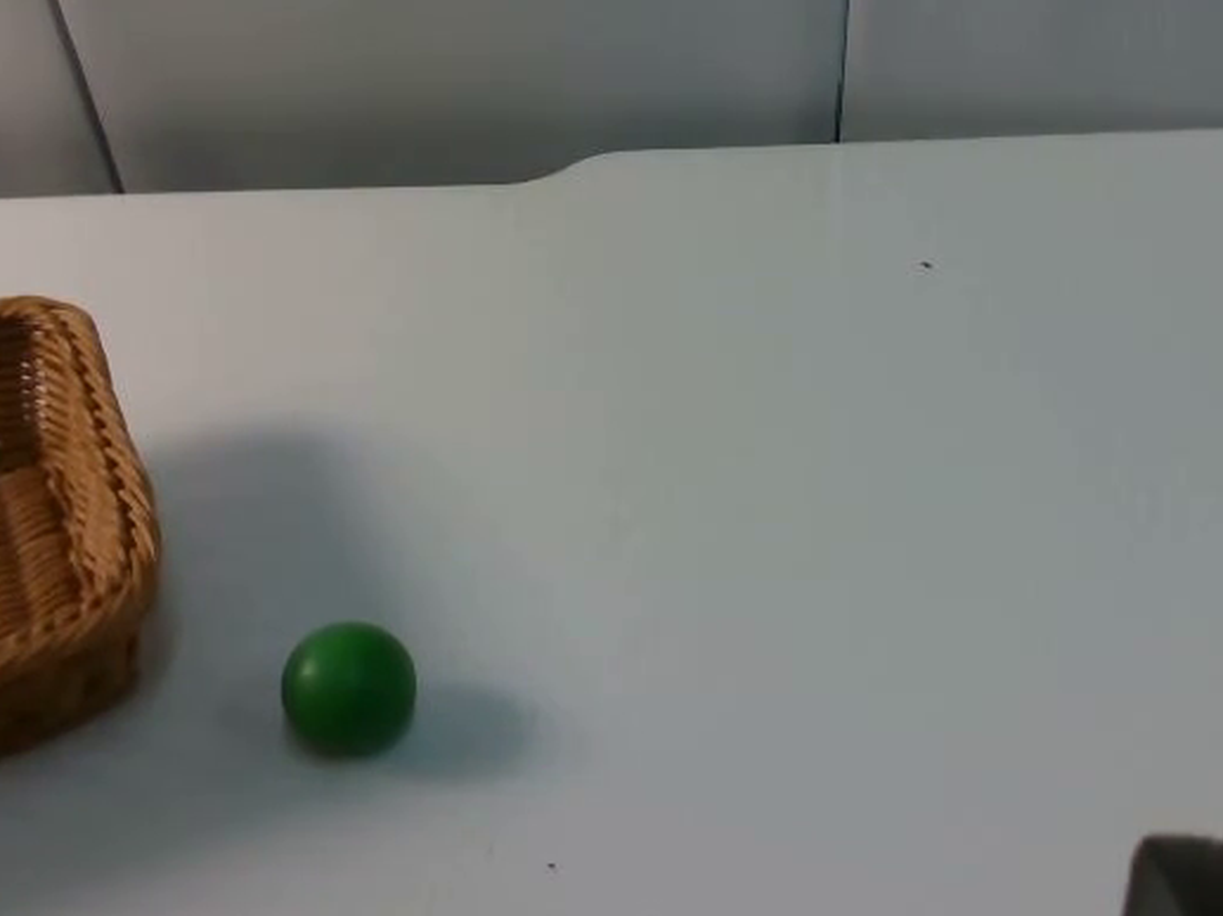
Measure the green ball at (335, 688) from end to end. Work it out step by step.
Real size: about 4.2 cm
Endpoints: (282, 688), (415, 688)
Size in pixels = 415 - 282 = 133 px
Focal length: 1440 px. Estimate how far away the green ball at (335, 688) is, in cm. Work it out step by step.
Distance = focal length * real size / size in pixels = 1440 * 4.2 / 133 = 45.5 cm
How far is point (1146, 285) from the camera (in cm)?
66.3
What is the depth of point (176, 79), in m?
0.767
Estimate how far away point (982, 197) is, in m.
0.720
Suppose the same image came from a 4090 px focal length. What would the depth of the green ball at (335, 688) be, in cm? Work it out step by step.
Distance = focal length * real size / size in pixels = 4090 * 4.2 / 133 = 129.2 cm
